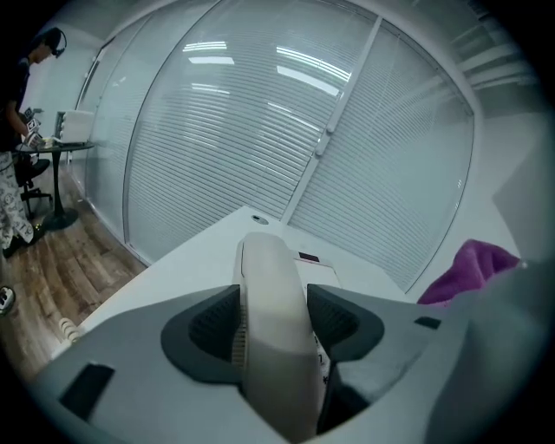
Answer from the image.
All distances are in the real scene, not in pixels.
**How much distance lies between the spot at pixel (x=308, y=264) and the spot at pixel (x=240, y=197), point to point? Roughly is fine.**
Estimated: 46 centimeters.

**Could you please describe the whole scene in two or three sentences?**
A gripper holds a long cream object, which looks like a handset, in front of a white table. Behind the table are large glass panels with horizontal blinds, and something purple lies to the right. On the left, a person in a dark cap and top stands beside a small round table on a wood-look floor.

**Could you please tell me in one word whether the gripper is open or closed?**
Closed

**What distance is there between the spot at pixel (x=317, y=329) and the spot at pixel (x=363, y=186)? Roughly is fine.**
It comes to 61 centimeters.

**Not the pixel distance, the real one: how far is the handset seen at (x=273, y=330) from the spot at pixel (x=320, y=153)? Roughly is fine.**
approx 56 centimeters

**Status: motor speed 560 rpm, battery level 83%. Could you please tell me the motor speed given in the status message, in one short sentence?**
The motor speed is 560 rpm.

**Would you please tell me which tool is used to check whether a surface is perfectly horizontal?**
A spirit level

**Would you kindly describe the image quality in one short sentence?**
The picture is somewhat soft, with wide-angle distortion and dark corners.

